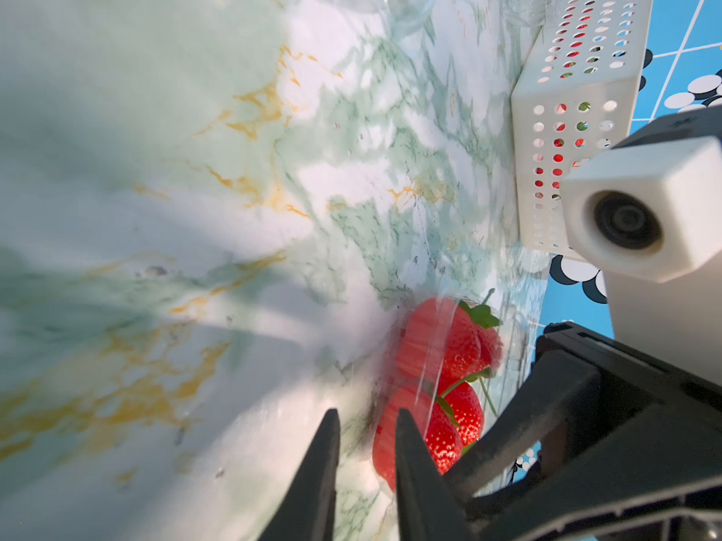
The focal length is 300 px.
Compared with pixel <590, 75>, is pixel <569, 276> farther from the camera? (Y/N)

Y

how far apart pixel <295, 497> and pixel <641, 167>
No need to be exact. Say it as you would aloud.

one hundred twelve millimetres

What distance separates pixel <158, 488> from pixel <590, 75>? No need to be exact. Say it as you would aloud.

three hundred nine millimetres

